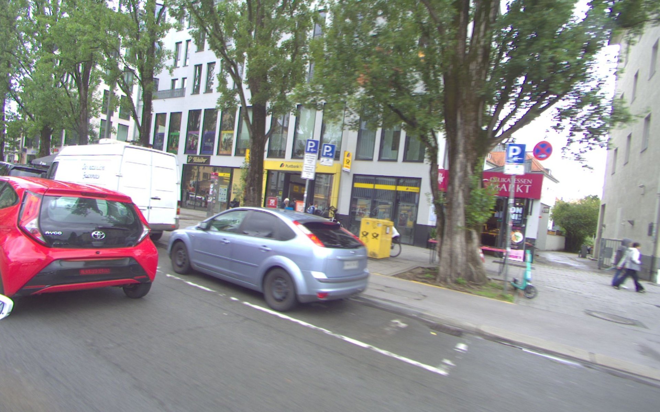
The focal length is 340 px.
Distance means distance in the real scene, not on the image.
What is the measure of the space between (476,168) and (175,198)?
8214mm

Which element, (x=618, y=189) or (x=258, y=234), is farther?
(x=618, y=189)

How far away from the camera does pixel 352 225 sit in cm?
2104

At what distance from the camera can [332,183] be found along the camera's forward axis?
23.4 meters

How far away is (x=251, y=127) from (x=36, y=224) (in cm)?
1005

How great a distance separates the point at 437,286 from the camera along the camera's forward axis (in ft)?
26.2

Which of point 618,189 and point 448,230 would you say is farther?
point 618,189

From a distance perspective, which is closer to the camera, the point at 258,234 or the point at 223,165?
the point at 258,234

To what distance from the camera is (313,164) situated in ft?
34.8

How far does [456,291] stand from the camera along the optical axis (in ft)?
25.0

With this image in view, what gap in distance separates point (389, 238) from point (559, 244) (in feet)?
121

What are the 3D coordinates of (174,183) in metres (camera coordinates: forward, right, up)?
(9.58, -4.43, 0.87)

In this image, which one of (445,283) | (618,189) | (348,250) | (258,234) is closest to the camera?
(348,250)

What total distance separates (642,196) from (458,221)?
15653 mm

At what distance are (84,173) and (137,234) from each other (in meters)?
6.57

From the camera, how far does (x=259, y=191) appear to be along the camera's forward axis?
13152 mm

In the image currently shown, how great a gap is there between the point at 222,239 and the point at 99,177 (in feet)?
16.6

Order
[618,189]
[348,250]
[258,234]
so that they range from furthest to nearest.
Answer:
[618,189]
[258,234]
[348,250]

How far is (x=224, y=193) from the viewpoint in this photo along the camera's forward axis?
25930 millimetres

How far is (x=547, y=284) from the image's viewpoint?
9.94 metres

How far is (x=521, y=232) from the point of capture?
55.5 feet

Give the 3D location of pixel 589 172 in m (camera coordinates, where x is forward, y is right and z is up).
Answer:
(7.65, 5.81, 0.92)

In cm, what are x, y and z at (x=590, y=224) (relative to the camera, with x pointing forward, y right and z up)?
(3830, 2929, -103)
